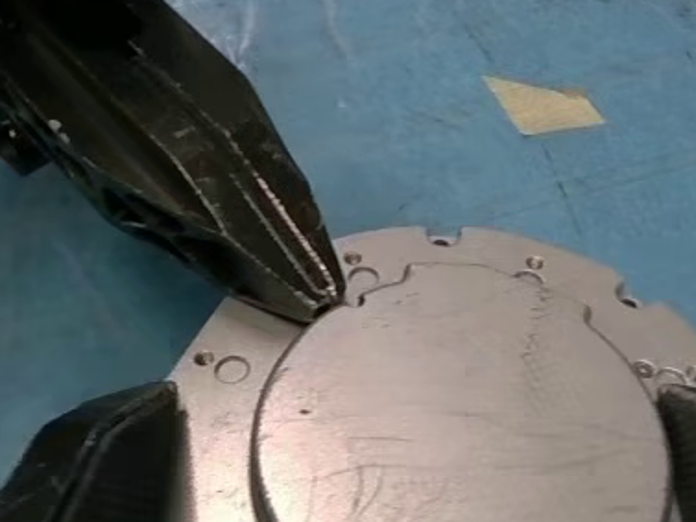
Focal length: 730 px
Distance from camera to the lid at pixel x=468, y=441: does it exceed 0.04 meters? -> Yes
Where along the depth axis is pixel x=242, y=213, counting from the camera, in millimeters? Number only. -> 111
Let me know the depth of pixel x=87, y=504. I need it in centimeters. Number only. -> 6.8
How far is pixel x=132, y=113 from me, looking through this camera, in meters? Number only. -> 0.114
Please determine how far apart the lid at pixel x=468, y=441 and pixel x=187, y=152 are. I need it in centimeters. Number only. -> 6.1
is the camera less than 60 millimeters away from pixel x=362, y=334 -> No
